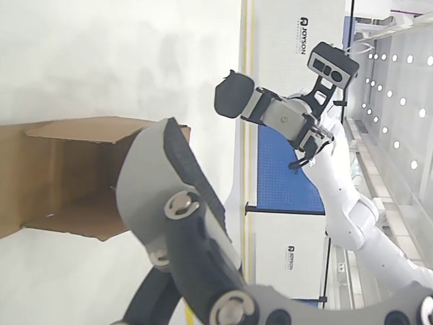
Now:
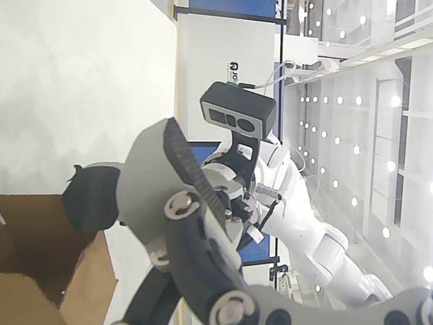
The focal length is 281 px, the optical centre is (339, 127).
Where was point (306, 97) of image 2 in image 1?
[374, 54]
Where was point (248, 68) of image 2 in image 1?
[317, 23]
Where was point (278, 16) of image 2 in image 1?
out of view
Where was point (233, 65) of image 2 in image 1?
[303, 20]
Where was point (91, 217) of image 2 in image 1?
moved
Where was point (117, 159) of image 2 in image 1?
hidden
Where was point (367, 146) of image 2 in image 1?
out of view
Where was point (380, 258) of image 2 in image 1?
out of view
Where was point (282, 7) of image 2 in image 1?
out of view
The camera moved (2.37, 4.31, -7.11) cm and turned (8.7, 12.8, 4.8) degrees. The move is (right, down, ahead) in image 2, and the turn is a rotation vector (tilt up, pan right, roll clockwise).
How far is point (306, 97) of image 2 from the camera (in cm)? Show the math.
Match in image 1: (374, 54)
Lens distortion: small
Corrected for the turn = (374, 54) rotated by (-8.7, -12.8, -4.8) degrees = (307, 98)
Shift in x = 307 − 306 = 1 px, too small to triangulate
Estimated depth ≈ 734.5 cm
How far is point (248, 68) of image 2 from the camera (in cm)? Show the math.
Match in image 1: (317, 23)
Lens distortion: small
Corrected for the turn = (317, 23) rotated by (-8.7, -12.8, -4.8) degrees = (247, 71)
Shift in y = 71 − 68 = 3 px, too small to triangulate
Estimated depth ≈ 313.5 cm
